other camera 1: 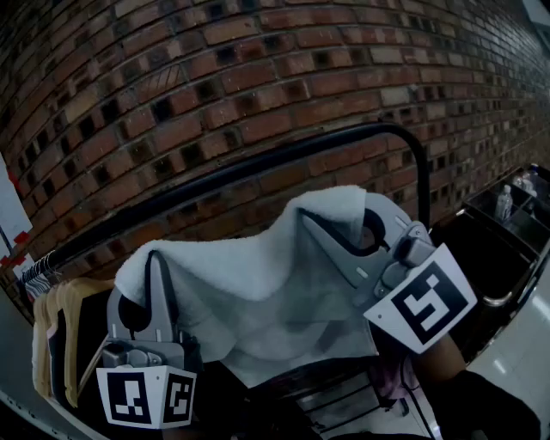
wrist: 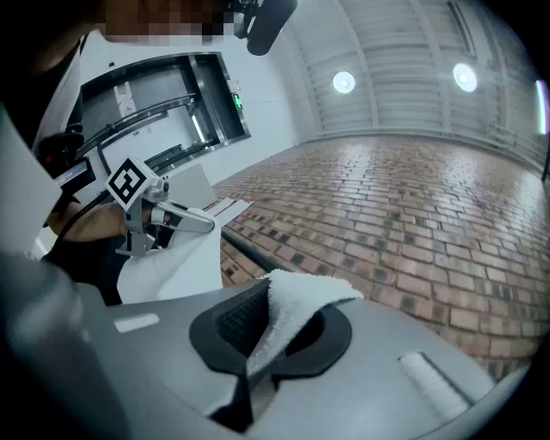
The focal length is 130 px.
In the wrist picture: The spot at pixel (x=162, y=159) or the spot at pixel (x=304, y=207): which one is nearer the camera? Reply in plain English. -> I'd say the spot at pixel (x=304, y=207).
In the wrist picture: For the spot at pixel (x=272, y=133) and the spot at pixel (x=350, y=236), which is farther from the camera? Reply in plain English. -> The spot at pixel (x=272, y=133) is further.
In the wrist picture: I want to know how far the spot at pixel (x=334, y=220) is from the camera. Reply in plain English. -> 0.547m, roughly.
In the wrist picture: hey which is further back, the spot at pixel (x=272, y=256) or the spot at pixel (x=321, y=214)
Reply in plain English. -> The spot at pixel (x=321, y=214) is further away.
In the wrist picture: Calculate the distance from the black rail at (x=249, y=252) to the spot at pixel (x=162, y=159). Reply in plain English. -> Around 2.269m, point to point.
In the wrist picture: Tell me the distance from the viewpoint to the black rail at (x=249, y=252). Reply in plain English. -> 0.542m, roughly.
